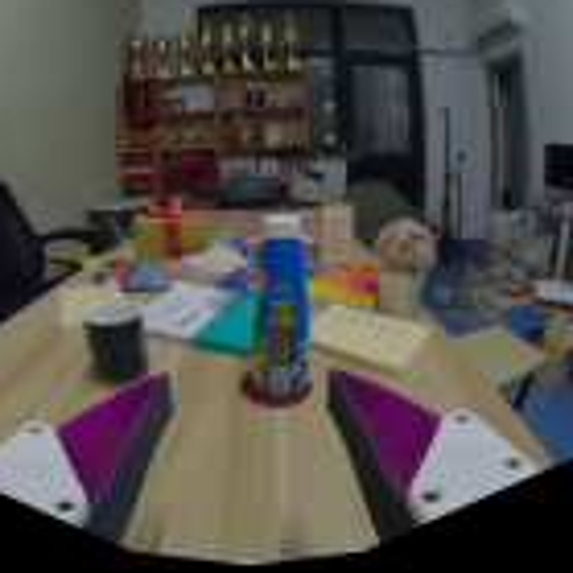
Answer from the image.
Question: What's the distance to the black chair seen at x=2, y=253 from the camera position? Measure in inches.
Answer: 50.1 inches

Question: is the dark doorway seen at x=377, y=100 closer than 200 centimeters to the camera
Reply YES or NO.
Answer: NO

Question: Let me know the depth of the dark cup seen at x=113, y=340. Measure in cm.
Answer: 40.1 centimeters

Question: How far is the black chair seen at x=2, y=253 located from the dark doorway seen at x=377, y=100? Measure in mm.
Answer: 3443 millimeters

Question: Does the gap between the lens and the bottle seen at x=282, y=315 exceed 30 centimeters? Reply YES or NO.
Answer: YES

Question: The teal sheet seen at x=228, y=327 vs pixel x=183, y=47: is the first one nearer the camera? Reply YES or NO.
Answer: YES

